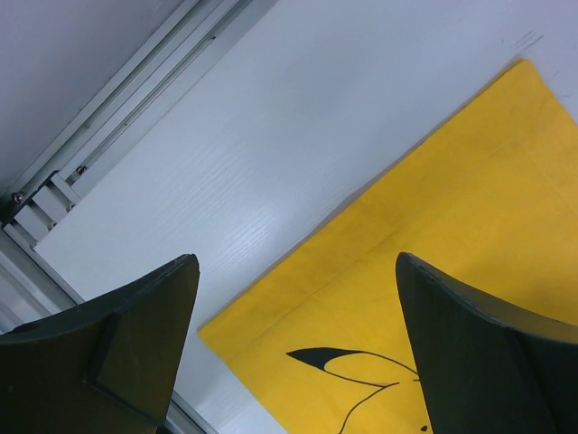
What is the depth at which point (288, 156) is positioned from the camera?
1.025 ft

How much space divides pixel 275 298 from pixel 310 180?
0.382 ft

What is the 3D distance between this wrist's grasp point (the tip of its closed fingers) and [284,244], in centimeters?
17.7

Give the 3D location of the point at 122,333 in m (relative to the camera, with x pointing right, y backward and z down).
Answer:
(-0.043, -0.087, 0.029)

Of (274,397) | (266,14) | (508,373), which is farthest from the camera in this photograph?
(274,397)

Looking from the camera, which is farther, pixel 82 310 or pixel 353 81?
pixel 353 81

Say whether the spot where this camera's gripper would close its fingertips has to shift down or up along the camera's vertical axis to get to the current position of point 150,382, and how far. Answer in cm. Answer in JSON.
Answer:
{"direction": "down", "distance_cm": 2.9}

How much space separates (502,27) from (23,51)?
0.366 metres

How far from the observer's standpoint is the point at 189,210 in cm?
32.7

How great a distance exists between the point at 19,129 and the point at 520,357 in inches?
15.15

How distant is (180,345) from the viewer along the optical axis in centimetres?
12.9

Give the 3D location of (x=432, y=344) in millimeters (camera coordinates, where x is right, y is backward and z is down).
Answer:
(43, -110, 40)

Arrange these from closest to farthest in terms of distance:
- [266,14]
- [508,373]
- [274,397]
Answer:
[508,373] → [266,14] → [274,397]

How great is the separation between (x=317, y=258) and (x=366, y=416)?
0.562 ft

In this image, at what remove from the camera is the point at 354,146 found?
307mm

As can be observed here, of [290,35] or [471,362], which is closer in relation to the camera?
[471,362]

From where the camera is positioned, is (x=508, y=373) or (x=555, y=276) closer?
(x=508, y=373)

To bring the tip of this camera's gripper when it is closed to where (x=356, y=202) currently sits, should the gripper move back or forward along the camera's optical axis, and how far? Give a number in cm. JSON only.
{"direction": "forward", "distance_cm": 16.5}

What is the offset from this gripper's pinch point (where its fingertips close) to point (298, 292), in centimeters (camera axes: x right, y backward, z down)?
(0.4, -18.3, 5.1)

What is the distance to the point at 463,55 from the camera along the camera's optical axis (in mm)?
290

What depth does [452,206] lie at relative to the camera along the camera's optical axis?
1.018 feet

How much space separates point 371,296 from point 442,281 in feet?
0.747

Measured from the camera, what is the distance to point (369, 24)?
0.953 feet

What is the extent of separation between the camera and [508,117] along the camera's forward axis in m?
0.295

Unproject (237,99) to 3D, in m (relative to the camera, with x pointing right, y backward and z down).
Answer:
(-0.049, -0.307, -0.104)

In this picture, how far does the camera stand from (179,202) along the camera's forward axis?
32.7cm
